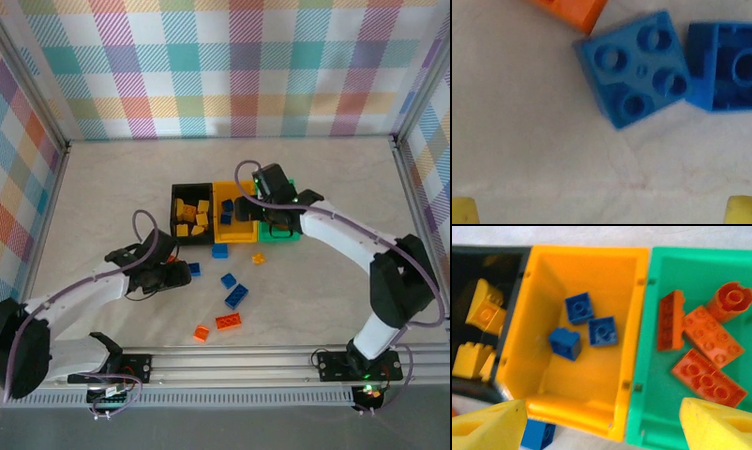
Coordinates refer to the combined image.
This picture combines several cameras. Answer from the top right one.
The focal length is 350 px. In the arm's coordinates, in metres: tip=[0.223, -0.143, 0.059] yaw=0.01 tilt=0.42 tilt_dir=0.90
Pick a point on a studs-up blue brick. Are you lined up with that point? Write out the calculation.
Studs-up blue brick: at (636, 68)
Spot straight below the gripper: (570, 161)
Error right in the picture: about 0.018 m
Error up in the picture: about 0.038 m
Picture right, in the arm's axes = (cos(yaw), sin(yaw)) = (cos(0.01), sin(0.01)) = (1.000, 0.010)
Picture up, in the arm's axes = (-sin(yaw), cos(yaw)) = (-0.010, 1.000)
Move = error right * picture right + error up * picture up = 0.018 * (1.000, 0.010) + 0.038 * (-0.010, 1.000) = (0.018, 0.038) m
Goal = tip + move = (0.223, -0.143) + (0.018, 0.038) = (0.241, -0.105) m
Length of the move = sqrt(0.018^2 + 0.038^2) = 0.042 m
Lined up (within 0.02 m)? 0.042 >= 0.02, so no
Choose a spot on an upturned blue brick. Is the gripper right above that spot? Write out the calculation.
Upturned blue brick: at (740, 67)
Spot straight below the gripper: (570, 161)
Error right in the picture: about 0.059 m
Error up in the picture: about 0.036 m
Picture right, in the arm's axes = (cos(yaw), sin(yaw)) = (cos(0.01), sin(0.01)) = (1.000, 0.010)
Picture up, in the arm's axes = (-sin(yaw), cos(yaw)) = (-0.010, 1.000)
Move = error right * picture right + error up * picture up = 0.059 * (1.000, 0.010) + 0.036 * (-0.010, 1.000) = (0.059, 0.037) m
Goal = tip + move = (0.223, -0.143) + (0.059, 0.037) = (0.282, -0.106) m
Length of the move = sqrt(0.059^2 + 0.037^2) = 0.070 m
Lined up (within 0.02 m)? 0.070 >= 0.02, so no
